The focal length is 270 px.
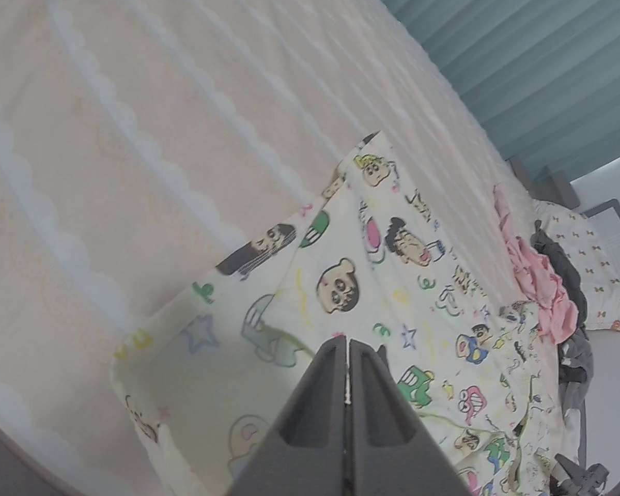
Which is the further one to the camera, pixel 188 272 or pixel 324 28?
pixel 324 28

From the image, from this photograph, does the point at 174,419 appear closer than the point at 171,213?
Yes

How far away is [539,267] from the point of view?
49.6cm

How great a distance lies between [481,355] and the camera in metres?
0.293

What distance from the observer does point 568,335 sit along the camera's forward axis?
1.534ft

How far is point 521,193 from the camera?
0.948m

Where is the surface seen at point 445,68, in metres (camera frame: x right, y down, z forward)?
(0.670, -0.895, 1.051)

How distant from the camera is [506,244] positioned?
544 mm

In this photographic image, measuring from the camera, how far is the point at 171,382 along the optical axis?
0.424ft

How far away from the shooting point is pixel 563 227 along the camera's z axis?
0.885 metres

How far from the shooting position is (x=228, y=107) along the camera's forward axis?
20.4 cm

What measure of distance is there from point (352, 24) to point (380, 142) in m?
0.378

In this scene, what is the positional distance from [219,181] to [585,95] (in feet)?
5.747

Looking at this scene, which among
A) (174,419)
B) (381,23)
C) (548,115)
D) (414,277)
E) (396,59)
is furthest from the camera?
(548,115)

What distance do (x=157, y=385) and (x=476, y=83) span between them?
1.582 m

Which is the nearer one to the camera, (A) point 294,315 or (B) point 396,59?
(A) point 294,315

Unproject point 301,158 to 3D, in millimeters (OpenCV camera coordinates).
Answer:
(-8, -81, 236)

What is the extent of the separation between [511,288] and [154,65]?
2.212ft

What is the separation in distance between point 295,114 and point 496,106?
4.744 ft

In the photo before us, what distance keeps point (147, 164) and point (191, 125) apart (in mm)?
48

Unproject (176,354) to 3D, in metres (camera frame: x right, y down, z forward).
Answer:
(-0.071, 0.057, 0.135)

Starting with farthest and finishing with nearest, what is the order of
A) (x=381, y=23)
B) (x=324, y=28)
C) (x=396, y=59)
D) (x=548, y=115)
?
1. (x=548, y=115)
2. (x=381, y=23)
3. (x=396, y=59)
4. (x=324, y=28)

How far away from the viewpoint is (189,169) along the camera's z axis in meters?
0.171
